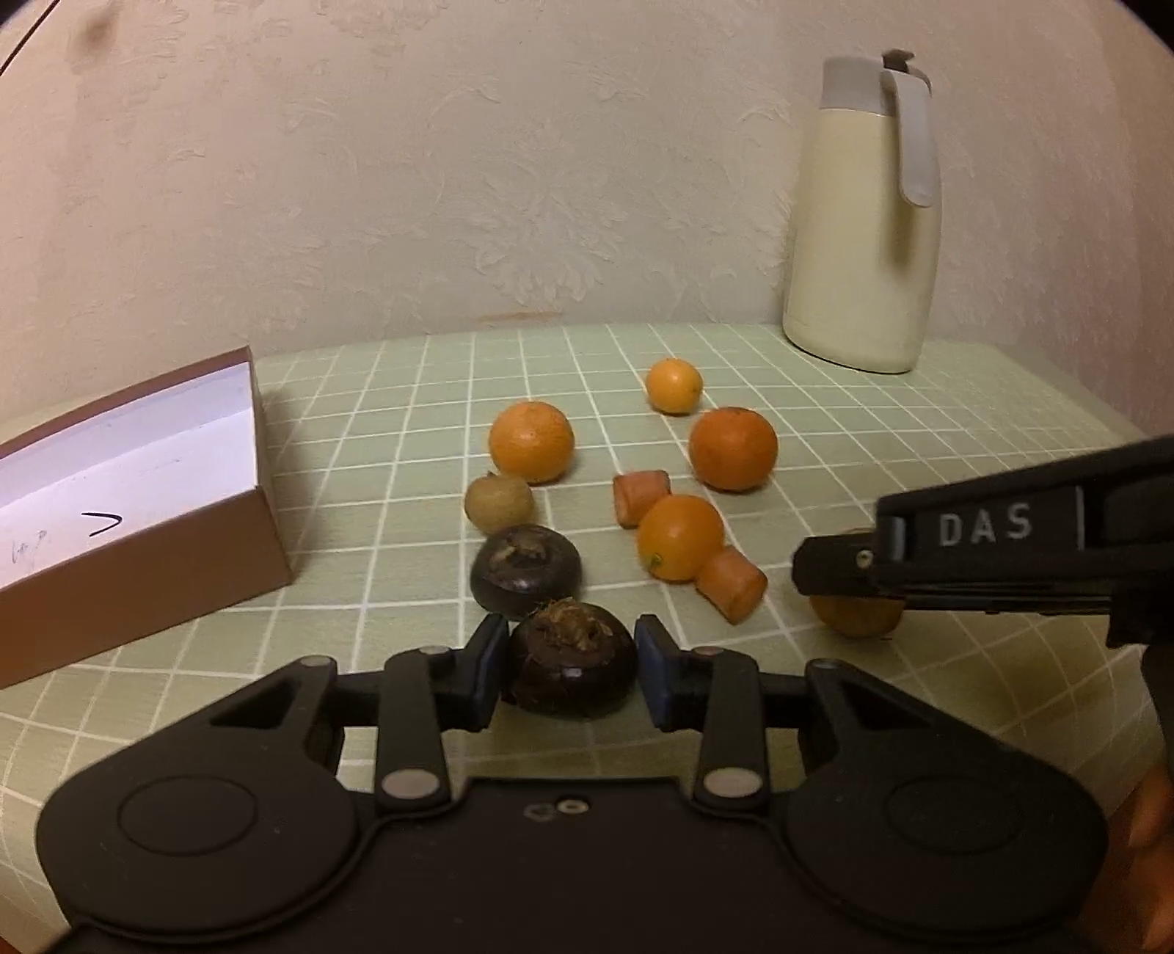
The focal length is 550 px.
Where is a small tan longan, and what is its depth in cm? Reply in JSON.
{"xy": [500, 503], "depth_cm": 21.3}
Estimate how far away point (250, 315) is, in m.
0.419
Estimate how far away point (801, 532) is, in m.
0.227
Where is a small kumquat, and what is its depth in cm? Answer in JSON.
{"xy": [673, 386], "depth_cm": 30.4}
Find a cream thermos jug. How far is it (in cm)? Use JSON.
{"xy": [866, 221], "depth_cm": 32.9}
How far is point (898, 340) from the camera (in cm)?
37.6
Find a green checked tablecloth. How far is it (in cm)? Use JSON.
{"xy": [382, 412], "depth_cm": 32.5}
